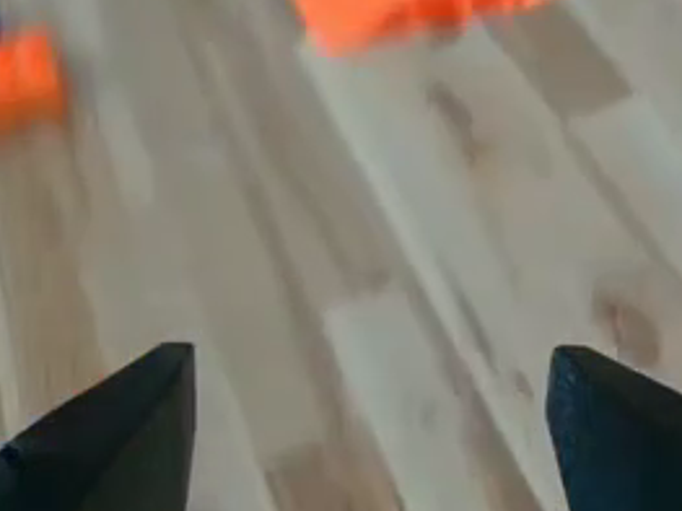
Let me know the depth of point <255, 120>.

The estimated depth of point <255, 120> from the camera is 39 cm.

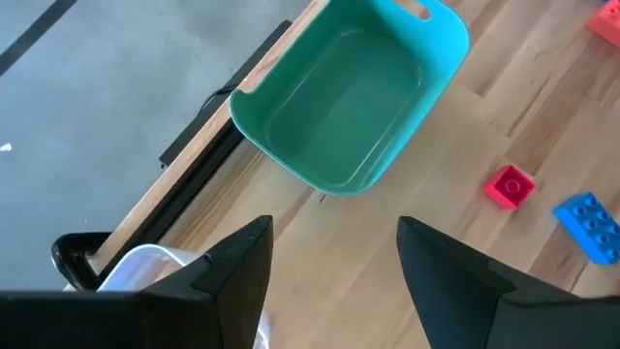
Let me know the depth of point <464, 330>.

The estimated depth of point <464, 330> from the camera is 7 cm.

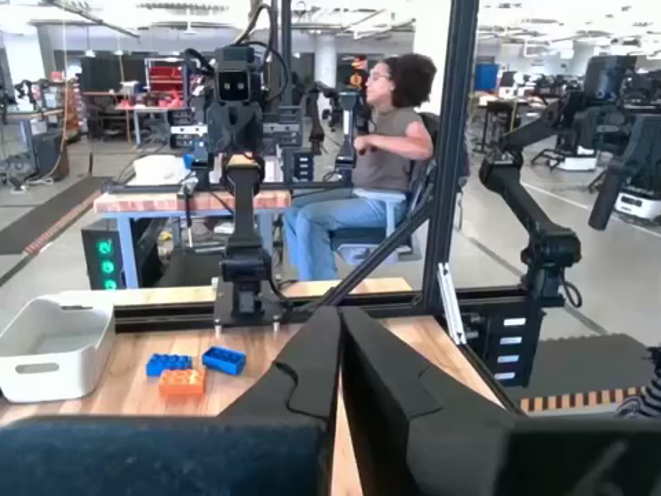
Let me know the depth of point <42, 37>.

The estimated depth of point <42, 37> from the camera is 446 cm.

